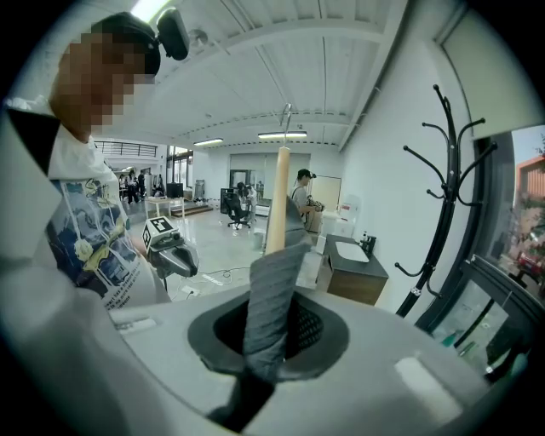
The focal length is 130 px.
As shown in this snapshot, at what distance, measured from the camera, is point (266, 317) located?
0.070m

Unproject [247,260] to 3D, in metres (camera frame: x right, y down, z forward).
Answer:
(-0.456, 0.731, 2.139)

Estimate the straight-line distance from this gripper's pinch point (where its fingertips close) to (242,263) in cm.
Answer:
211.1

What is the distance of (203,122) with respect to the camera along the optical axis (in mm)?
2702

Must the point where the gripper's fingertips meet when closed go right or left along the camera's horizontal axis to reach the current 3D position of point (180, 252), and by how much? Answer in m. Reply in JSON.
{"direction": "left", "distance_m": 0.243}

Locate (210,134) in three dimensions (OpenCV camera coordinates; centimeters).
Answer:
(-197.8, -263.4, 338.8)

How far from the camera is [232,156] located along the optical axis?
485.0 cm

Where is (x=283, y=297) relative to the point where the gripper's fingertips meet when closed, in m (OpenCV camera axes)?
(0.013, -0.003, -0.034)

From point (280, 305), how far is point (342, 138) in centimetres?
426.2

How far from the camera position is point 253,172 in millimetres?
4768

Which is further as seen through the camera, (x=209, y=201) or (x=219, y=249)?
(x=209, y=201)

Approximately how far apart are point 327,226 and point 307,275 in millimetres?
1252

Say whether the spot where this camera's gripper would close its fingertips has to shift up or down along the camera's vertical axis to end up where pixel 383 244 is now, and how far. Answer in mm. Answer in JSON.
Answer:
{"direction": "down", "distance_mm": 197}

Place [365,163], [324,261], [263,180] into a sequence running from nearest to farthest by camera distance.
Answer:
[324,261]
[365,163]
[263,180]

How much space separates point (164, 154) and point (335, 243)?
745.4 cm

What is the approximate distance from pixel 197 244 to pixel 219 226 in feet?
3.712

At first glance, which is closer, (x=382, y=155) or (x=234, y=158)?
(x=382, y=155)

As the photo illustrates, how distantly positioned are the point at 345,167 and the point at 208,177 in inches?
208.24

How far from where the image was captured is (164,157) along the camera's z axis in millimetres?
4684

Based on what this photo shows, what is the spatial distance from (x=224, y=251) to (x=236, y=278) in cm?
76.5

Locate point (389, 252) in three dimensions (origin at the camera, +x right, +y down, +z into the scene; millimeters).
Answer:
(970, 290, 845)

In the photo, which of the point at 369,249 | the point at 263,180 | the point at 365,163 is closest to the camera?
the point at 369,249

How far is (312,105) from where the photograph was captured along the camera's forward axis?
6.279 feet

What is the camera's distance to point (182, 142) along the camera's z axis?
3.693 meters

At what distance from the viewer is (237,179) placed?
498.5 centimetres

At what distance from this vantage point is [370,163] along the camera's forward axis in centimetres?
153.9

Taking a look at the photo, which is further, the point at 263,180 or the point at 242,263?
the point at 263,180
